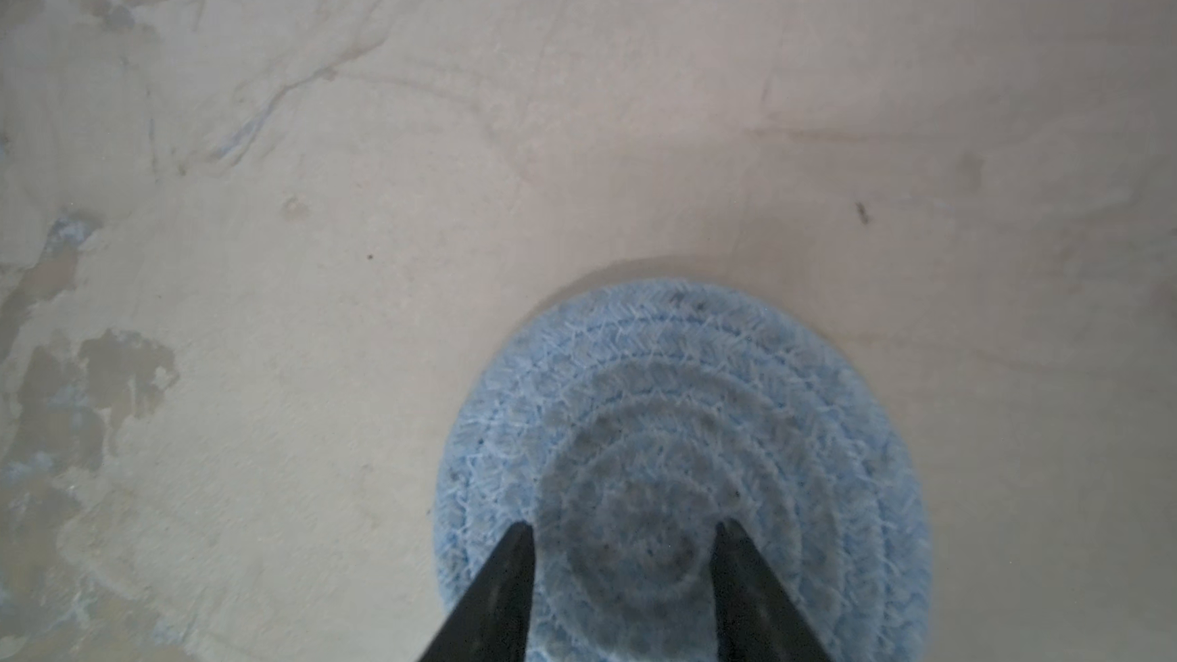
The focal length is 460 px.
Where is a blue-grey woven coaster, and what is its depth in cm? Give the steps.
Pixel: (683, 386)
Edges: (436, 492), (920, 492)
Span in the image = 920 - 436 = 484 px
Real span ≈ 11.1 cm
Depth = focal length * real span / span in the image = 460 * 11.1 / 484 = 10.5 cm
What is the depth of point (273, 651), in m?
0.12
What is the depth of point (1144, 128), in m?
0.10
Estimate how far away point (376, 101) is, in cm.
13.2
